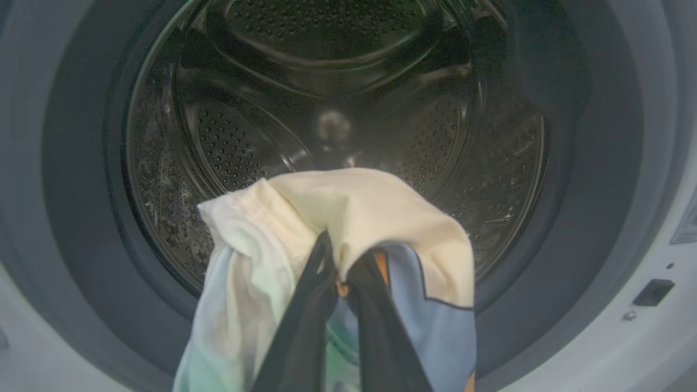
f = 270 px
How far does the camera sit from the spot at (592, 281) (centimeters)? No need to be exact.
~14 centimeters.
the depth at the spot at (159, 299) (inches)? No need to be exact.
~7 inches.
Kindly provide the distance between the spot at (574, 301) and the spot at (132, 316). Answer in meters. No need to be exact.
~0.26 meters.
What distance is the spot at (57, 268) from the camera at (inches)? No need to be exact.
~4 inches.
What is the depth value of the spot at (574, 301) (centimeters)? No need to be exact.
~15 centimeters.
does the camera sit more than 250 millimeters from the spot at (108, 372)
No.
